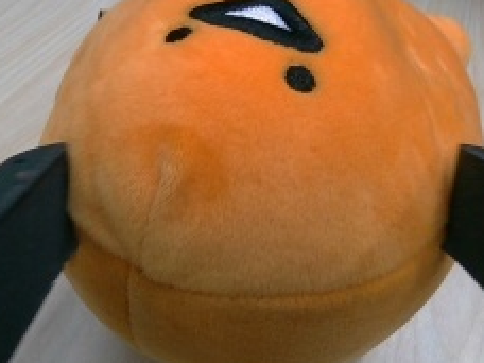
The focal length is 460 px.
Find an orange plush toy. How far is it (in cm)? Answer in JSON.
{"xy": [264, 119], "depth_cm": 7.5}
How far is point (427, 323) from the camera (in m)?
0.157
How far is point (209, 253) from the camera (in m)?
0.073
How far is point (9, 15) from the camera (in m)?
0.296
